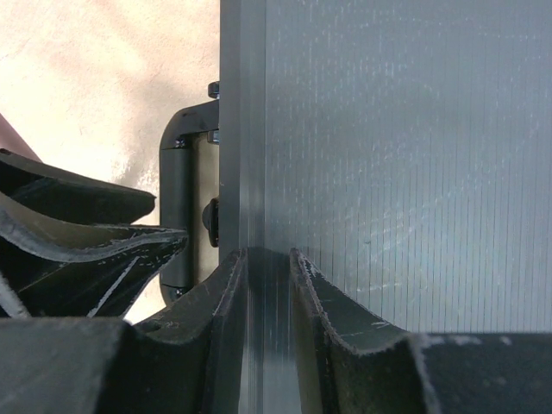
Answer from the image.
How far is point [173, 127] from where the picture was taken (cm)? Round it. Approximately 23 centimeters
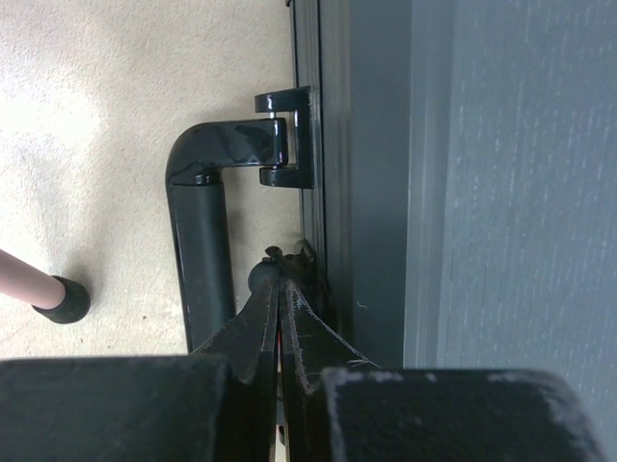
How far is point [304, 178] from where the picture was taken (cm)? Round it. Approximately 15 centimeters
